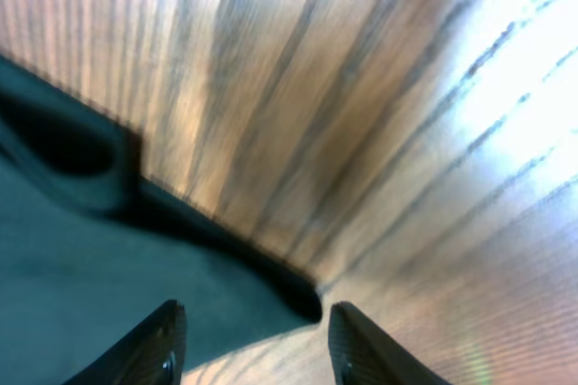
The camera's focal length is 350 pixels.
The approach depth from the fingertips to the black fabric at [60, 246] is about 41mm.
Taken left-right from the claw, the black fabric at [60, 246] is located 76mm left.
